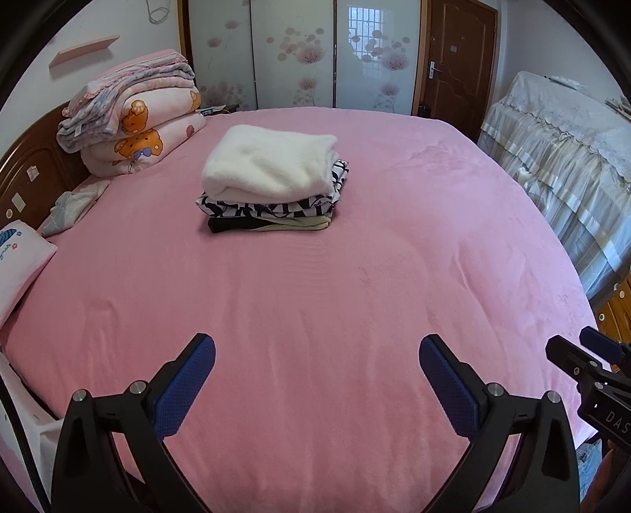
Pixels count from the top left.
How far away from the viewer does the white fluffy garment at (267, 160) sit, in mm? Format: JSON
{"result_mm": 459}

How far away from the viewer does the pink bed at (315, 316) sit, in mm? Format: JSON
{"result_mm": 348}

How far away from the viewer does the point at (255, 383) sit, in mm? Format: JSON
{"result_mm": 277}

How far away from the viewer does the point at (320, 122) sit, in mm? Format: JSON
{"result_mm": 1060}

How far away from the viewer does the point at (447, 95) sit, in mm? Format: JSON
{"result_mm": 1992}

